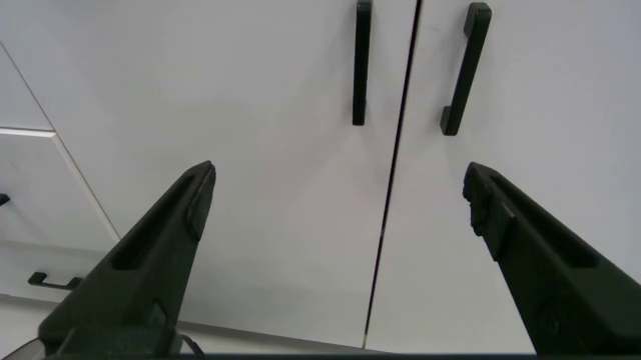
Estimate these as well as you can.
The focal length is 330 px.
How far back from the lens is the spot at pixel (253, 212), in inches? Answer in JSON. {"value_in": 16.3}
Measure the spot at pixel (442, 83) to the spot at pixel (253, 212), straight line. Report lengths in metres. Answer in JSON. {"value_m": 0.261}
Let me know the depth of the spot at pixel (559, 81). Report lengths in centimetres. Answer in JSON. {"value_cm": 26.2}
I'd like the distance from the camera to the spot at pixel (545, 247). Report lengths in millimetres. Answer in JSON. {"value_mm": 82}
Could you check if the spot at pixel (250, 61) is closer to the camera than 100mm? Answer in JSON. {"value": false}
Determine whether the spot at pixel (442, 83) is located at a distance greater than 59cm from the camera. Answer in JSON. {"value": false}
